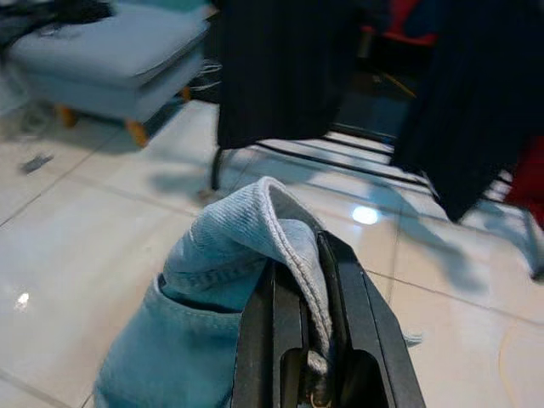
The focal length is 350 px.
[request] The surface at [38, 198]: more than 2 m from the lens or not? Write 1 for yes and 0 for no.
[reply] 0
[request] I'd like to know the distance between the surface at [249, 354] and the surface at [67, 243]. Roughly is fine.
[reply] Roughly 1.01 m.
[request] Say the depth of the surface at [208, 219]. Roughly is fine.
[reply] Roughly 0.10 m from the viewpoint.
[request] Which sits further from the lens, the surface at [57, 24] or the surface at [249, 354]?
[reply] My answer is the surface at [57, 24].
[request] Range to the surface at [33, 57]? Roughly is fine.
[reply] Approximately 0.97 m.
